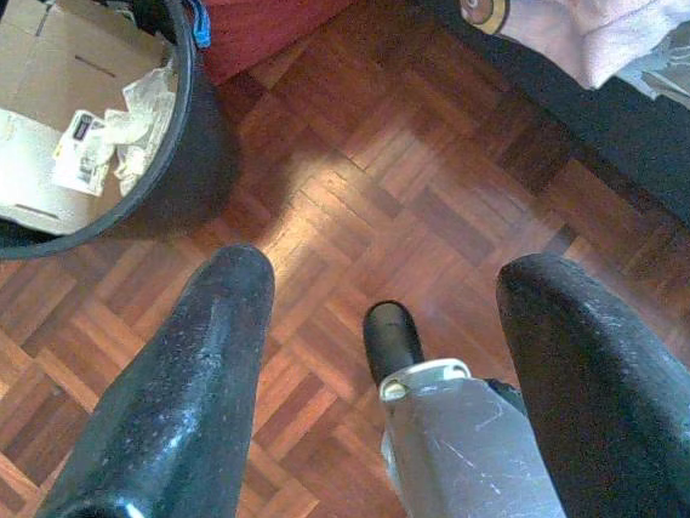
Straight-line distance, the point at (355, 149) to the point at (557, 214)? Answer in cm. Round it. Tell me briefly.
Measured in 3D, the distance from the point at (355, 149) to the point at (557, 214) is 28 cm.
the depth at the point at (557, 214)? Answer in cm. Round it. Tell me briefly.
The point at (557, 214) sits 64 cm from the camera.
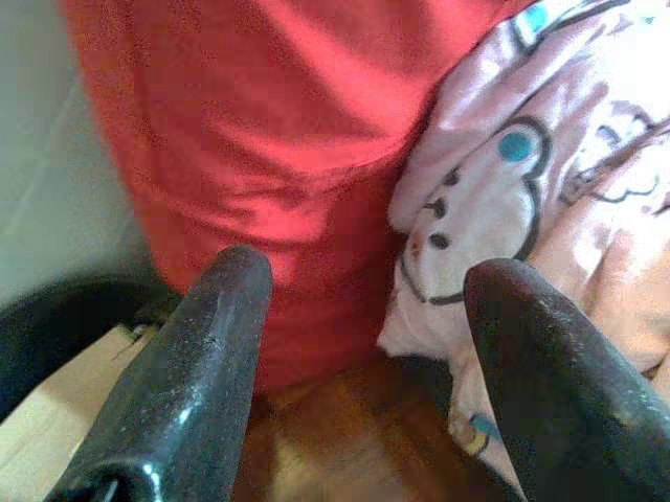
Straight-line distance, the point at (647, 75) to the point at (276, 415)? Answer in cm. Round it. Tell me briefly.
Measured in 3D, the distance from the point at (647, 75) to the point at (276, 415) is 64 cm.
the depth at the point at (647, 75)? Answer in cm. Round it. Tell me briefly.
The point at (647, 75) sits 36 cm from the camera.
